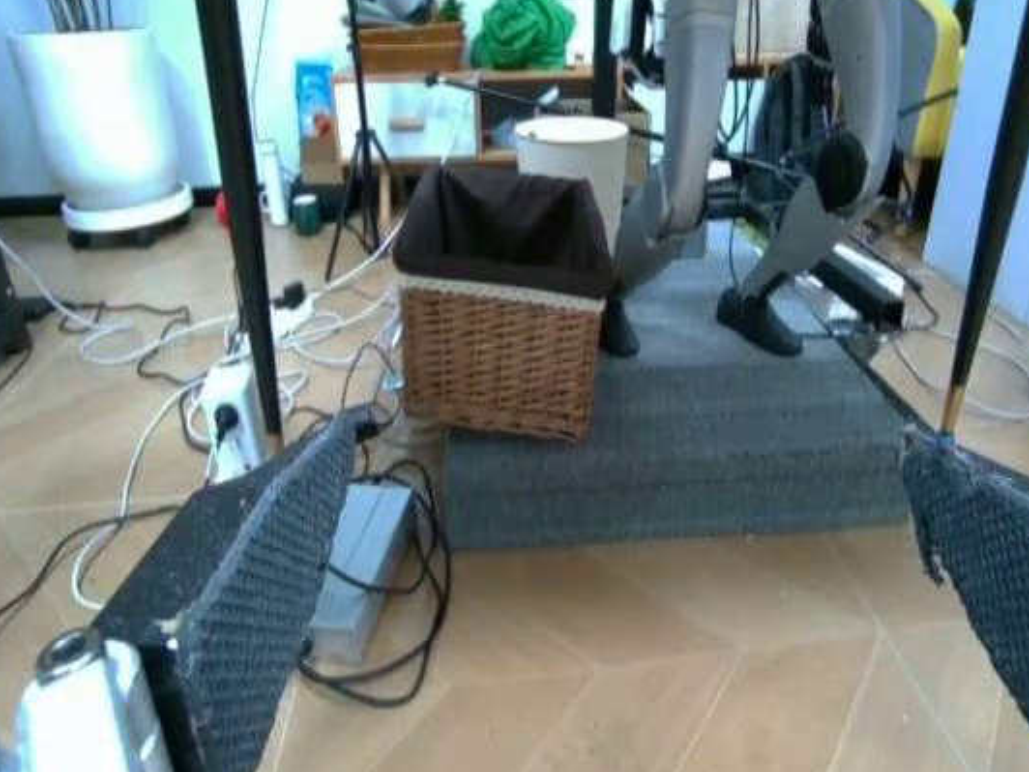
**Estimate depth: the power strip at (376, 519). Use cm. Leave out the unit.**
98.8

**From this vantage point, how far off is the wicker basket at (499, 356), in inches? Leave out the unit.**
37.7

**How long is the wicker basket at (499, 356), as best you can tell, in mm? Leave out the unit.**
291

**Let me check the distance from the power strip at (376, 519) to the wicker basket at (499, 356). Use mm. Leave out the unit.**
277

